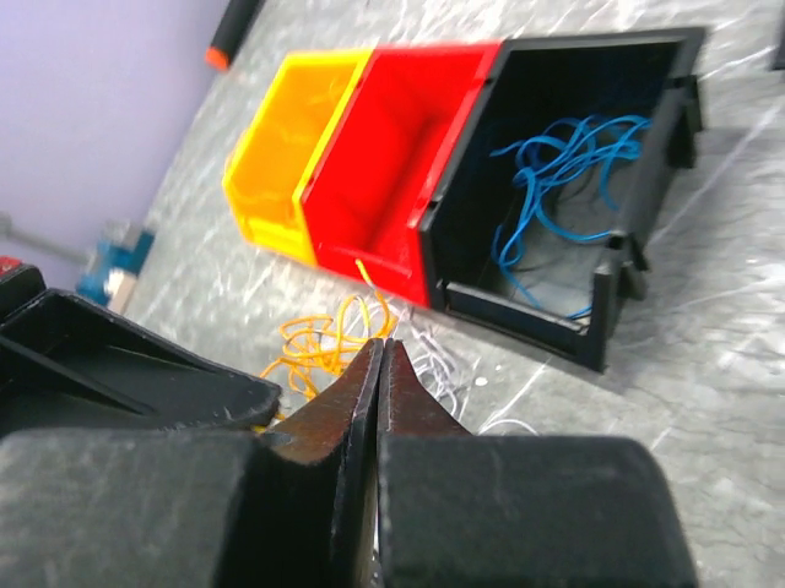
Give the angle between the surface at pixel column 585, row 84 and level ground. 83°.
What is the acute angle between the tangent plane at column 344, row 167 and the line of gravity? 2°.
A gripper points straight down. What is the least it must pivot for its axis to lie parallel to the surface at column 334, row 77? 8°.
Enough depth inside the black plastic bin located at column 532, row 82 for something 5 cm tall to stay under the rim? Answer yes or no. Yes.
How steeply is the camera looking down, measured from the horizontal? 50°.
